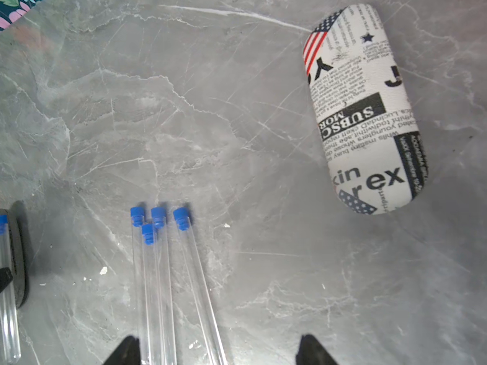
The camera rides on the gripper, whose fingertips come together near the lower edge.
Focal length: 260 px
What is the depth gap between the gripper fingertips and the test tube @ <198, 284>, along the approach direction only (mm)? -> 136
What is the depth gap between the gripper fingertips and the blue stopper @ <180, 214>, along the approach direction only (mm)? -> 173
Where is the test tube @ <198, 284> left-right relative to the gripper fingers, and how far (mm)? Count left as positive. -> 14
Left or right of the gripper: the blue stopper @ <180, 214>? -> left
